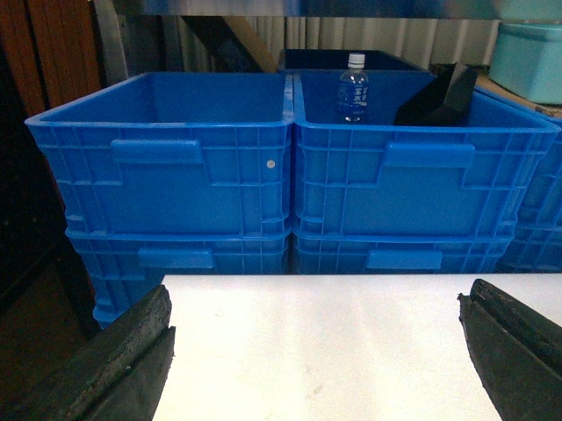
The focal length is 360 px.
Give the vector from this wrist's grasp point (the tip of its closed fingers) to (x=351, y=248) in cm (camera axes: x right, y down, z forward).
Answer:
(7.9, 1.9, 39.8)

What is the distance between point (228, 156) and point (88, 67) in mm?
519

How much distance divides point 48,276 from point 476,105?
3.359ft

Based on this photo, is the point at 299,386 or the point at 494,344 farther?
the point at 299,386

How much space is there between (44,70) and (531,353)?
3.075 feet

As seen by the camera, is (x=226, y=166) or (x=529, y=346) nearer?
(x=529, y=346)

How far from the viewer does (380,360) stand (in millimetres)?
378

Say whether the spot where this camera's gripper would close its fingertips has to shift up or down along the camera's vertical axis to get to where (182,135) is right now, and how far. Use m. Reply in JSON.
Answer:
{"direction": "up", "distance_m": 0.118}

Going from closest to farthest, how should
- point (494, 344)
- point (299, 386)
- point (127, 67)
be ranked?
point (494, 344) < point (299, 386) < point (127, 67)

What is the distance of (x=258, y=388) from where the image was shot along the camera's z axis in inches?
13.67

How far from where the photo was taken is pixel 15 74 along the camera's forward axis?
745mm

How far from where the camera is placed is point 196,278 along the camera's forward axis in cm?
48.9

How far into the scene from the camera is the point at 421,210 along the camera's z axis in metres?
0.47

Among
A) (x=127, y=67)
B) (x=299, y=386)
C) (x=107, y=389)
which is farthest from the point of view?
(x=127, y=67)

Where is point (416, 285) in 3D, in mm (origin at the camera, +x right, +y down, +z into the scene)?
(173, 91, 482)

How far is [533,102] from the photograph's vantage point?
537mm

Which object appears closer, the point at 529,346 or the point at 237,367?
the point at 529,346

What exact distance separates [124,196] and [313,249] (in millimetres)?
260

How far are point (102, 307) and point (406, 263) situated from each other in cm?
46.6

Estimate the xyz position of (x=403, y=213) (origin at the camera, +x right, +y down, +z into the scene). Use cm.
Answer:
(15.2, -0.7, 47.1)

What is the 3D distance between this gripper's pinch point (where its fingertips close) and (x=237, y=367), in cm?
30.6

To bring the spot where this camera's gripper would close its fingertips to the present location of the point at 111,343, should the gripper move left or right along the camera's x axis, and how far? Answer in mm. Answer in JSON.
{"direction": "left", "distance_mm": 46}

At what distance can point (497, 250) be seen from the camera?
0.50 meters

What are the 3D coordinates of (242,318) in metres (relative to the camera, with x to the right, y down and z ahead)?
(-0.056, 0.121, 0.428)

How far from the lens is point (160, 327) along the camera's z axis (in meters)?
0.09

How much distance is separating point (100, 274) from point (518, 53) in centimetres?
75.0

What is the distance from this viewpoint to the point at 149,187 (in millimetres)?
441
